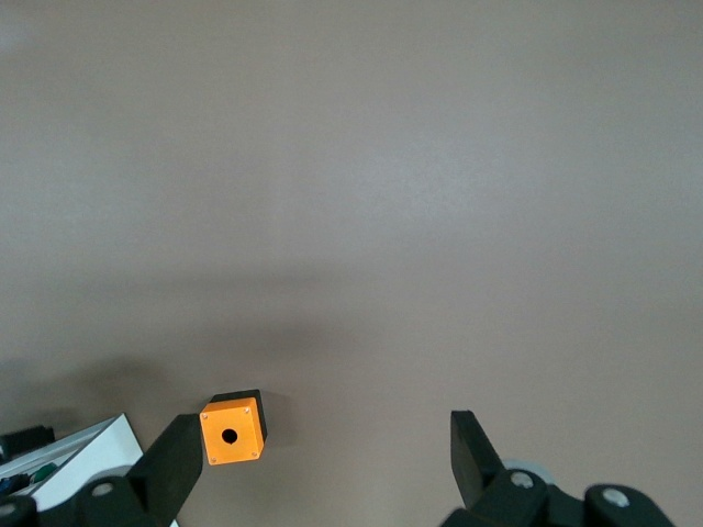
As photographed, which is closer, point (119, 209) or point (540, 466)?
point (119, 209)

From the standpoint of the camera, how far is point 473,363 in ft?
2.102

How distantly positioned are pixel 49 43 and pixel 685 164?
913mm

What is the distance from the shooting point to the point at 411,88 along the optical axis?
0.593 meters

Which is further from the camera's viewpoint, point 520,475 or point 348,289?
point 348,289

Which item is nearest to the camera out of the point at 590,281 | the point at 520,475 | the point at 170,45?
the point at 520,475

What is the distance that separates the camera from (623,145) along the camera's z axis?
0.602m

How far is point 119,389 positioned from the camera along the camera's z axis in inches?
25.33

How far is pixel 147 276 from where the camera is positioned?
62.3 cm

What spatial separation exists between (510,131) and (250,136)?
36.7 cm

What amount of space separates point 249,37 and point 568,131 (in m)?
0.466

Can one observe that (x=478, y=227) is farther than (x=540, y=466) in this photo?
No

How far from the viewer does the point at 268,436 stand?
2.146ft

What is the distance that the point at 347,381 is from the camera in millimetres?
644

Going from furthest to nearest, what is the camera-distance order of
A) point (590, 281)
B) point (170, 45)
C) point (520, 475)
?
point (590, 281)
point (170, 45)
point (520, 475)

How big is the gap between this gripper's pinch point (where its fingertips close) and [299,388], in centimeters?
50.3

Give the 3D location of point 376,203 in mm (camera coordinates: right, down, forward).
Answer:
(31, -88, 612)

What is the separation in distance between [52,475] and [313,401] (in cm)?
33.2

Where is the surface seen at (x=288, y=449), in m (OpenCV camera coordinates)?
(-0.102, 0.286, 0.657)

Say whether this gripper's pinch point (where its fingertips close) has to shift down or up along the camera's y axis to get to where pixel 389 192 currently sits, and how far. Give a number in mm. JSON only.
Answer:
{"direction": "up", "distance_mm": 164}

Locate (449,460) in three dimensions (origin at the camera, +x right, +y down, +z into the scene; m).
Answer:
(0.149, 0.305, 0.660)

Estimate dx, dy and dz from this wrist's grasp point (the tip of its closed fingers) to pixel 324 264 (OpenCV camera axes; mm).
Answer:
(-32, -61, 458)

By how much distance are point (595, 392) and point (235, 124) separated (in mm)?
668

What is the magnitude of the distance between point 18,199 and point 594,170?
83.3 centimetres

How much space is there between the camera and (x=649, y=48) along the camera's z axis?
0.587 m

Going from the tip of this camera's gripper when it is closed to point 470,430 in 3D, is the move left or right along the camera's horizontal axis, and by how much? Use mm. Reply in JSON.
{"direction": "right", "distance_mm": 47}

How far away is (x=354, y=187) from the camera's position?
0.609 meters
